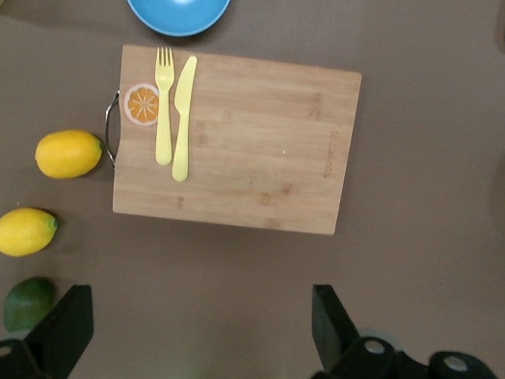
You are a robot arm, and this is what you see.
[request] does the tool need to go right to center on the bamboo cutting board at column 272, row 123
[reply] yes
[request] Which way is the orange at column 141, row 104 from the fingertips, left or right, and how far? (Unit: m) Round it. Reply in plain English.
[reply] Measured left/right from the fingertips, the orange at column 141, row 104 sits 0.11 m left.
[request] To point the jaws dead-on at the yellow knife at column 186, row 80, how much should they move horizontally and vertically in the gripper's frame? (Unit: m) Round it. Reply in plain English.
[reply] The sideways and vertical offset from the gripper's axis to the yellow knife at column 186, row 80 is 0.05 m left and 0.13 m up.
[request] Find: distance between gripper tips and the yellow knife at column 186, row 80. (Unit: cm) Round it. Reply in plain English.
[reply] From the end effector fingertips to the yellow knife at column 186, row 80 it is 38 cm.
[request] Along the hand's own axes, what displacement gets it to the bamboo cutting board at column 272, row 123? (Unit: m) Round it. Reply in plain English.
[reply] In the gripper's own frame, the offset from the fingertips to the bamboo cutting board at column 272, row 123 is 0.07 m right, 0.07 m up and 0.37 m forward.
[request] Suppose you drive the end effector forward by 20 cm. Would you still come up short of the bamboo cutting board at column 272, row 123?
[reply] yes
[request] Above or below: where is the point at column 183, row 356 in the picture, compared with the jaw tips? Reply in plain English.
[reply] The point at column 183, row 356 appears below the jaw tips in the picture.
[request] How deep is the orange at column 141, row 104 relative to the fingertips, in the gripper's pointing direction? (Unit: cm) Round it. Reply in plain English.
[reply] The orange at column 141, row 104 lies ahead of the gripper tips, along the gripper axis, by 36 cm.
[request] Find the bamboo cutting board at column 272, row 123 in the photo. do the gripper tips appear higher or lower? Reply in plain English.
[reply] The gripper tips are lower in the photo.
